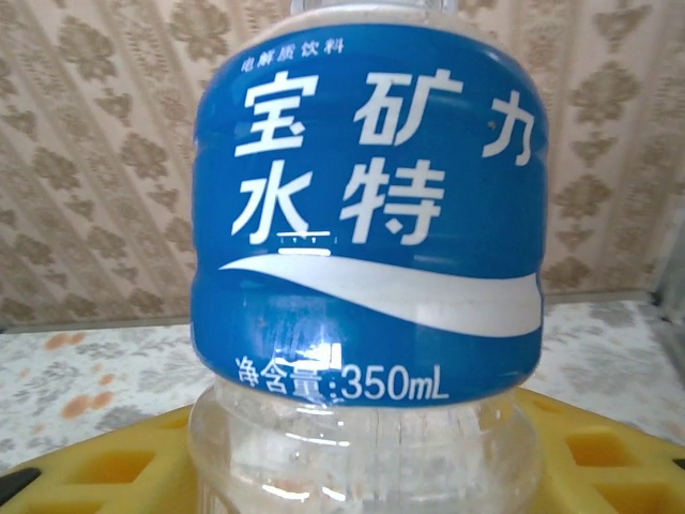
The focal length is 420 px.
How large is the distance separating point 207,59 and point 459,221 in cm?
49.1

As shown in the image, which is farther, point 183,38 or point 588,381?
point 588,381

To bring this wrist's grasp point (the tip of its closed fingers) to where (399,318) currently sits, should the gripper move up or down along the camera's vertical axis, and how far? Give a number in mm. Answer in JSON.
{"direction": "up", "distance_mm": 27}

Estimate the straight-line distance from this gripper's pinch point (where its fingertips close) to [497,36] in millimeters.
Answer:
452

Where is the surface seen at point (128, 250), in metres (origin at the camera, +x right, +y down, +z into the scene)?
(-0.351, -0.011, 0.674)

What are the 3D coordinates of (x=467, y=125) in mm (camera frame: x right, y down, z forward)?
(19, -20, 64)

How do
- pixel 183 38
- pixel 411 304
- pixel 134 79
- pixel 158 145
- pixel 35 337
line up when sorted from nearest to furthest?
pixel 411 304
pixel 183 38
pixel 134 79
pixel 158 145
pixel 35 337

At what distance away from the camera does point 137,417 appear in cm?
59.7

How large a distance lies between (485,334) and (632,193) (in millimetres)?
585

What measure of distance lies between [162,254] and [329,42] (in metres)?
0.680

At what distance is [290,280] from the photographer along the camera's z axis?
0.202 ft

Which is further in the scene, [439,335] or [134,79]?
[134,79]

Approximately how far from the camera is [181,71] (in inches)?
18.88

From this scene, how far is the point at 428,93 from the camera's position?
62mm

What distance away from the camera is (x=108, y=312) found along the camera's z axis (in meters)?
0.785

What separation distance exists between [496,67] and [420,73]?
15 millimetres

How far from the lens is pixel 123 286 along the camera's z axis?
2.404 ft

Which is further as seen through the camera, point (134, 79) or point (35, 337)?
point (35, 337)

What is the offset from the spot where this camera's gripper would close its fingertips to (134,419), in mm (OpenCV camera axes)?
(-305, 198, 501)

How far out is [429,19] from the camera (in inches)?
2.55

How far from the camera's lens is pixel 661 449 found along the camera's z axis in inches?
2.58

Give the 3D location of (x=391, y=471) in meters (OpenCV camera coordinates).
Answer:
(0.007, 0.032, 0.061)

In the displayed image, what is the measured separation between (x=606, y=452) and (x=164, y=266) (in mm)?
712

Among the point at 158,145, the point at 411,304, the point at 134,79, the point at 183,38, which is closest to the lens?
the point at 411,304

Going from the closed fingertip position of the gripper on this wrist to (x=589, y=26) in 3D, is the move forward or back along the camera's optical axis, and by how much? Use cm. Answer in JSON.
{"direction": "forward", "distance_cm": 32.0}

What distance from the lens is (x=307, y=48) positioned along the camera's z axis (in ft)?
0.205

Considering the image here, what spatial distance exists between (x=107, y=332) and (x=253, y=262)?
807 millimetres
